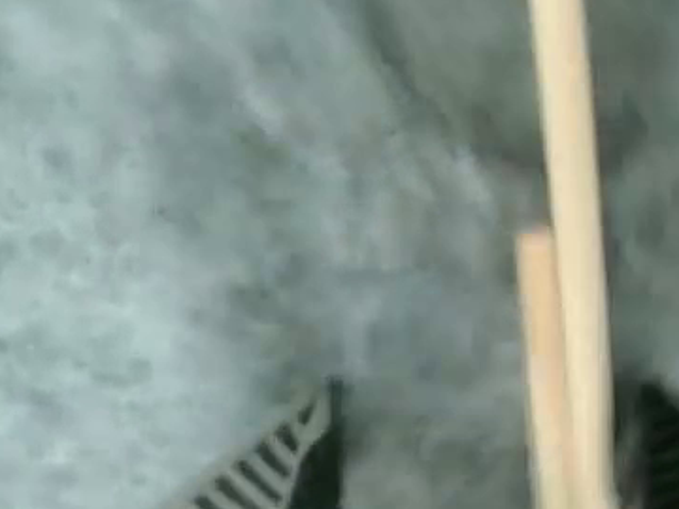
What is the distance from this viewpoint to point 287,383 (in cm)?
11.5

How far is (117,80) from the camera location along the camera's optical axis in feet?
0.343

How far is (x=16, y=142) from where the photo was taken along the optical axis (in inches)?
4.26

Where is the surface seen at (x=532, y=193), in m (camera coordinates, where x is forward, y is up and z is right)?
(0.103, 0.008, 0.024)

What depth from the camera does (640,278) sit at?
10.4 centimetres

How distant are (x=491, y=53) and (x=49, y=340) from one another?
0.068 m

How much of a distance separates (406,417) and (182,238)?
3.8 centimetres

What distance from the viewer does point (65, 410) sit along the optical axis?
0.394ft

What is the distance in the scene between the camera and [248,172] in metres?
0.106

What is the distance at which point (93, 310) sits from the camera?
115 mm

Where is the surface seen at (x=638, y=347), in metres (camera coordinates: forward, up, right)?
(0.107, -0.012, 0.039)

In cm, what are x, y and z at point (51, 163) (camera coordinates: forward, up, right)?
(10.9, 1.1, -3.4)

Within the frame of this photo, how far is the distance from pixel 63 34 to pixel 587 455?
81 millimetres

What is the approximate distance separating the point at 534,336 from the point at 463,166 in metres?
0.024

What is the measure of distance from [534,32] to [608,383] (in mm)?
44

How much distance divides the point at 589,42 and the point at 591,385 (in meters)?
0.041

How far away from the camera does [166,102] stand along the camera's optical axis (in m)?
0.105

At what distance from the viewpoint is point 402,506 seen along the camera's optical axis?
0.120 meters
